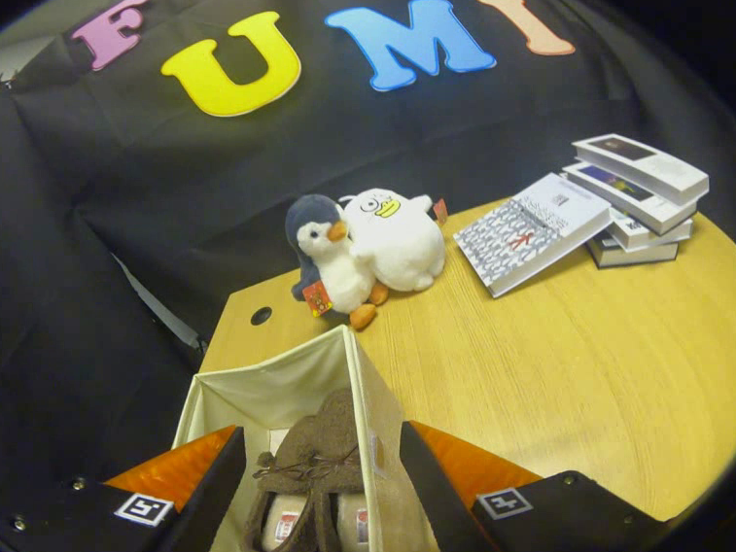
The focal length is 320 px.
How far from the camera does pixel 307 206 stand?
453 mm

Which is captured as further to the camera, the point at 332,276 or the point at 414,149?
the point at 414,149

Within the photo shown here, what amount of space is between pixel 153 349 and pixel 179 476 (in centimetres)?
86.9

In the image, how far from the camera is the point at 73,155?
535 mm

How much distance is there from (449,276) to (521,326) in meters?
0.167

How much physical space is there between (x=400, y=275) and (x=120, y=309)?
29.83 inches

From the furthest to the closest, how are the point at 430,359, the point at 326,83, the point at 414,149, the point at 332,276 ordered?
the point at 414,149, the point at 326,83, the point at 332,276, the point at 430,359

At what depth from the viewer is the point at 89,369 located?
1.732 ft

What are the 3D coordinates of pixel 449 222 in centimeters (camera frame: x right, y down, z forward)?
(17.5, -13.3, 65.6)

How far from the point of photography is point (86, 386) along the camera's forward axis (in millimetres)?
498

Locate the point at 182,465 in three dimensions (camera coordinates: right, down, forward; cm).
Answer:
(-6.9, 8.3, 8.6)

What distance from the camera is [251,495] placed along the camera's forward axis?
0.269m

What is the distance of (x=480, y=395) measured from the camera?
1.117 feet

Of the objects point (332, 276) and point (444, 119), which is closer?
point (332, 276)

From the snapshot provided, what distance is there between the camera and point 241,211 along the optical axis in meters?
0.760

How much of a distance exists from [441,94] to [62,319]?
111.0 centimetres

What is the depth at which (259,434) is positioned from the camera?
1.141 feet
